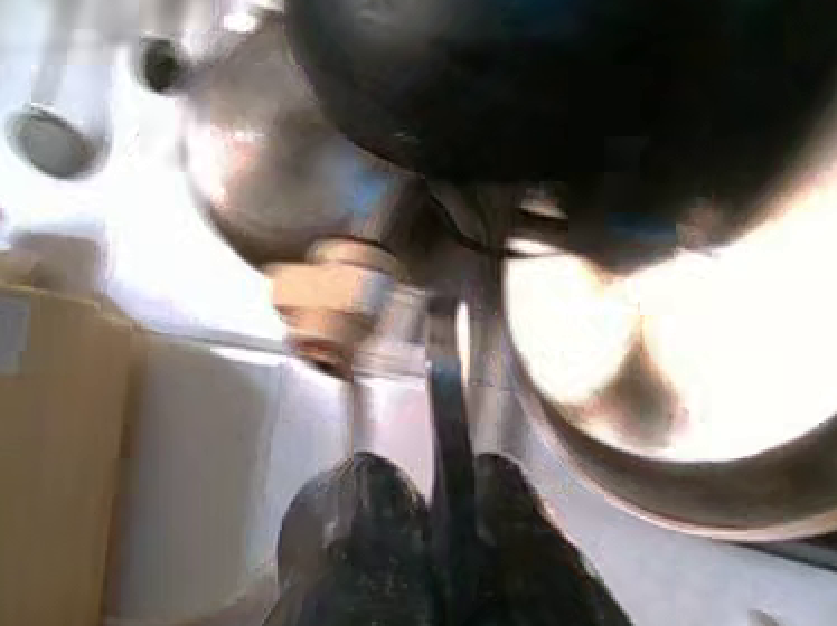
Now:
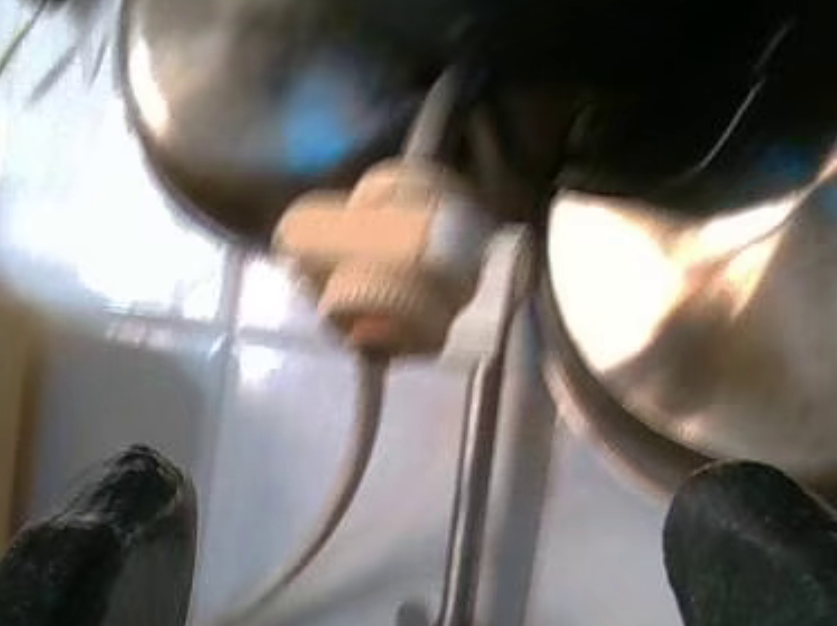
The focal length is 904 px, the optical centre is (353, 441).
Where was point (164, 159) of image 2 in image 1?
[219, 222]
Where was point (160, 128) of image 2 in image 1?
[215, 199]
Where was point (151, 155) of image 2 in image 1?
[211, 218]
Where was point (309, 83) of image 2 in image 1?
[323, 170]
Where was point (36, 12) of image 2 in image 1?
[152, 101]
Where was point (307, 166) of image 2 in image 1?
[319, 229]
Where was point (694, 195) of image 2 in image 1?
[609, 251]
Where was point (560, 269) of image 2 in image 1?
[516, 306]
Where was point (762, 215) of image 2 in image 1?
[655, 268]
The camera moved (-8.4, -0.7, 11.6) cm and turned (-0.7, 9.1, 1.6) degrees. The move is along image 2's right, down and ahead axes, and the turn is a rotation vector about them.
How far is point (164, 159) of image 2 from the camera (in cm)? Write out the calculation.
Same point in image 1: (219, 222)
Lens distortion: small
Without the rotation = (219, 222) rotated by (0.7, -9.1, -1.6) degrees = (60, 208)
Disparity in x = 60 - 164 = -104 px
Pixels from centre = 60 - 353 = -293 px
Depth = (focal length * move right - pixels from centre * move ahead) / disparity = (904 * (-8.4) - (-293) * 11.6) / (-104) = (-7593.6 - (-3398.8)) / (-104) = -4194.8 / (-104) = 40.3 cm
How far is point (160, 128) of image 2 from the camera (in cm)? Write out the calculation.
Same point in image 1: (215, 199)
Lens distortion: small
Without the rotation = (215, 199) rotated by (0.7, -9.1, -1.6) degrees = (55, 184)
Disparity in x = 55 - 160 = -105 px
Pixels from centre = 55 - 353 = -298 px
Depth = (focal length * move right - pixels from centre * move ahead) / disparity = (904 * (-8.4) - (-298) * 11.6) / (-105) = (-7593.6 - (-3456.8)) / (-105) = -4136.8 / (-105) = 39.4 cm
